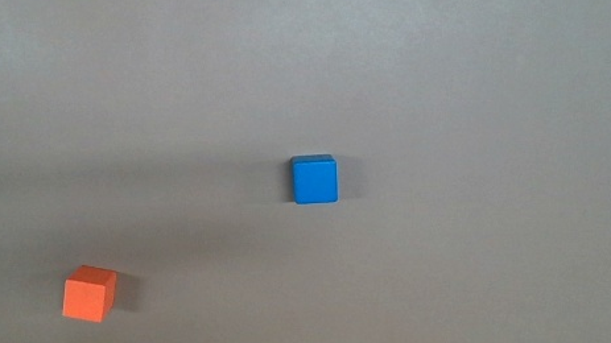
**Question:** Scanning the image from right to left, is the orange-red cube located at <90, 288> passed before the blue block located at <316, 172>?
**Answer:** No

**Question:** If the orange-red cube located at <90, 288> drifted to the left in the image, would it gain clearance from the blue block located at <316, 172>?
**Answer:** Yes

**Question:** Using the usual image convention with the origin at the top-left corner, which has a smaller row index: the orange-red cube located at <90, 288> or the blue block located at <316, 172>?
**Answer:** The blue block

